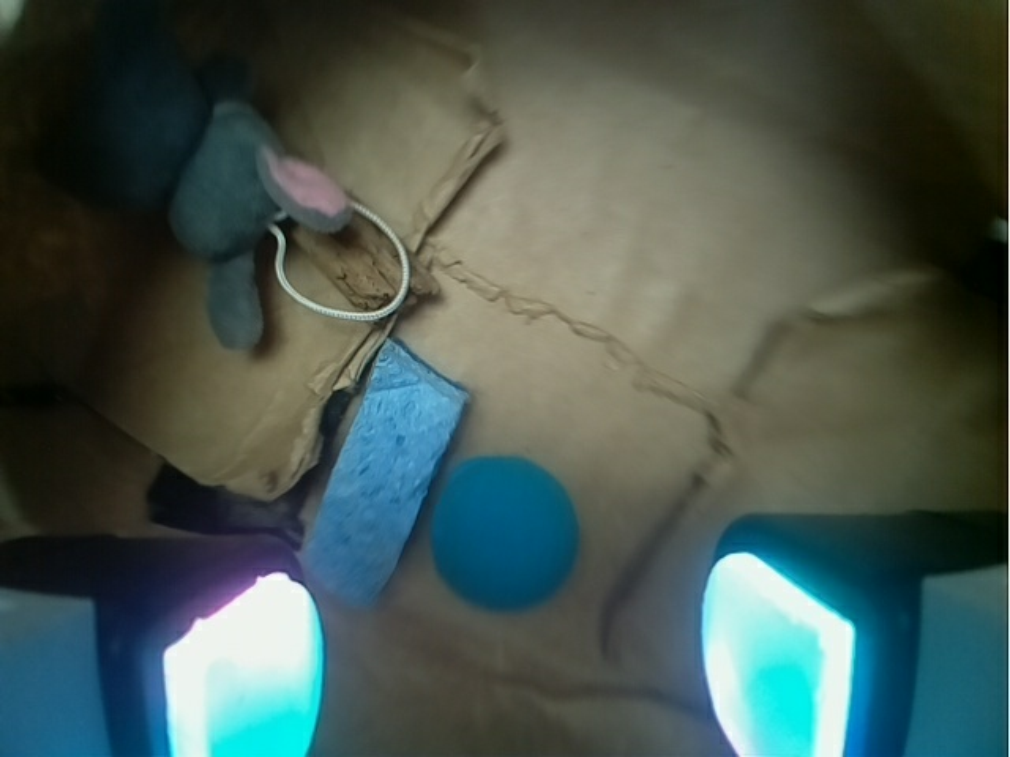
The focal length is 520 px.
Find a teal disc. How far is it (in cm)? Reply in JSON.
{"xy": [507, 532], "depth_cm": 16.1}
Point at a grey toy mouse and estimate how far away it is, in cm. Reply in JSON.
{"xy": [239, 183], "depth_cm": 12.2}
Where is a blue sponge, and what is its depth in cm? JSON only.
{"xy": [382, 467], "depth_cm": 14.0}
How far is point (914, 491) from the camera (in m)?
0.143
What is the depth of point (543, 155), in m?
0.152
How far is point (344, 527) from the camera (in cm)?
14.1
